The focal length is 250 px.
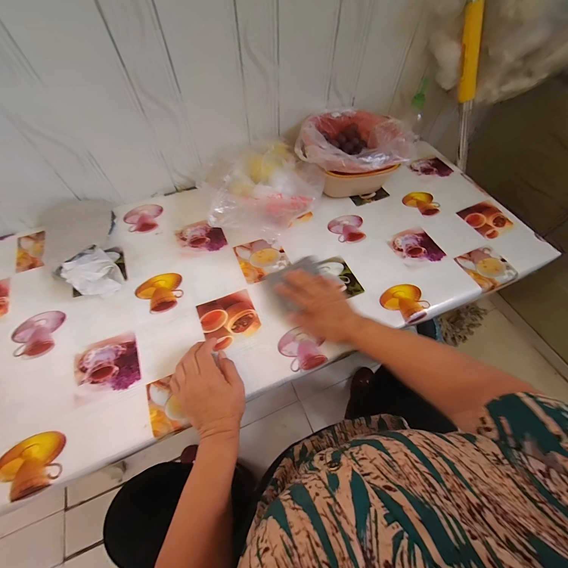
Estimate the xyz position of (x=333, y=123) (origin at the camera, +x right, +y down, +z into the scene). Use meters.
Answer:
(0.122, -0.394, 0.615)

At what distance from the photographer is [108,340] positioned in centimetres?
43.3

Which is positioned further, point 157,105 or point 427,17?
point 427,17

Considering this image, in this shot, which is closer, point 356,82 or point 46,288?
point 46,288

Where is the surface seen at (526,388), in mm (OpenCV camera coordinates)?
(279, 120, 287)

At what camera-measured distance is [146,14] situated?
377mm

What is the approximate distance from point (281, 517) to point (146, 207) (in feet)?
2.020

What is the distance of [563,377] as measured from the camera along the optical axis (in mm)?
894

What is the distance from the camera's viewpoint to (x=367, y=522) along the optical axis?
19.7 cm

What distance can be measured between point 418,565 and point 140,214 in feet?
2.222

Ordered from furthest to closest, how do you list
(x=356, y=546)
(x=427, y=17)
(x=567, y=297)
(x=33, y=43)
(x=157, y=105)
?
1. (x=567, y=297)
2. (x=427, y=17)
3. (x=157, y=105)
4. (x=33, y=43)
5. (x=356, y=546)

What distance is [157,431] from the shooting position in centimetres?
36.6

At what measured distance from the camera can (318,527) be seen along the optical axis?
20.7 cm

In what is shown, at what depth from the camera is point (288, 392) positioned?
0.866 meters

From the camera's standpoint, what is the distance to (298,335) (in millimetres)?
434

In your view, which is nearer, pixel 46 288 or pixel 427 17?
pixel 46 288

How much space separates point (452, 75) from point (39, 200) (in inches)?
38.76

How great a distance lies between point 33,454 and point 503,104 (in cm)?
142.1

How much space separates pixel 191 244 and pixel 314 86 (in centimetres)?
44.3

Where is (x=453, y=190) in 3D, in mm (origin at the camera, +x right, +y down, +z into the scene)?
(427, -236, 631)

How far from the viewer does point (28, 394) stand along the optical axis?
1.261 ft

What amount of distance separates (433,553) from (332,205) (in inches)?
22.34

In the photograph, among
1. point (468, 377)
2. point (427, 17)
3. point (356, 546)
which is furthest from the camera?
point (427, 17)
